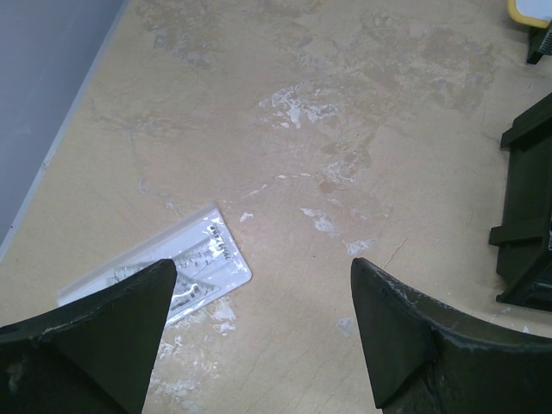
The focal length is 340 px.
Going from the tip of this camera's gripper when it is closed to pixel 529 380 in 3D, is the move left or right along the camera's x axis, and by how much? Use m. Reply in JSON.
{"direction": "right", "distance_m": 0.046}

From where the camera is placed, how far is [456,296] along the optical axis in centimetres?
29.2

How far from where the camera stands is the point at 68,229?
0.333 meters

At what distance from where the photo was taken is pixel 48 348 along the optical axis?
65 millimetres

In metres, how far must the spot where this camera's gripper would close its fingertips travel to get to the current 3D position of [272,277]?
0.164

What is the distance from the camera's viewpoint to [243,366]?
0.297 metres

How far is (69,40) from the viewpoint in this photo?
1.173ft

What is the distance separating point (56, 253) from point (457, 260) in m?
0.382

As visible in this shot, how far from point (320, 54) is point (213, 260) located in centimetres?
23.3

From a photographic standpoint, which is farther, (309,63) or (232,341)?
(309,63)

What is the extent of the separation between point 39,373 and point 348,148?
0.297 m

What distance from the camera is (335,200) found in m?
0.315

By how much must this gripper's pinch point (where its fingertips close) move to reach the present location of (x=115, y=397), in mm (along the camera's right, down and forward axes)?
(-38, 27, -56)

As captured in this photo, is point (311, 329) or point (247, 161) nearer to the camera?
point (311, 329)

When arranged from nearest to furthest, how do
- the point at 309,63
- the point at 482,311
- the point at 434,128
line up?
the point at 482,311, the point at 434,128, the point at 309,63

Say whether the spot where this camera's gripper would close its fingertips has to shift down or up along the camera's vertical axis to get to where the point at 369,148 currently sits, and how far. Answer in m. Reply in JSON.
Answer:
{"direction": "up", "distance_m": 0.083}

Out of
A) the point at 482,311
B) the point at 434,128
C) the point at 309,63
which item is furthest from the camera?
the point at 309,63

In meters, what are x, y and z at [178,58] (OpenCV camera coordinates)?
(-0.109, -0.163, 0.357)

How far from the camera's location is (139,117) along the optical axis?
349 millimetres

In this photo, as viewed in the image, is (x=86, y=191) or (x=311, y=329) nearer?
(x=311, y=329)

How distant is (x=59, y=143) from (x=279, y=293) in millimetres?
290

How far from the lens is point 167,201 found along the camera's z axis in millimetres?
329

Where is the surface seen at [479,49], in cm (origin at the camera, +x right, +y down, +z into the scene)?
(19.7, -15.9, 32.9)

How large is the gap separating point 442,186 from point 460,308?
10.9 centimetres

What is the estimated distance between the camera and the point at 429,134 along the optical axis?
12.53 inches

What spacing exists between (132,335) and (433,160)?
29.6 cm

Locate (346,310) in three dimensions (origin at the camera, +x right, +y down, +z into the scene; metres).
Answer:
(0.059, 0.089, 0.297)
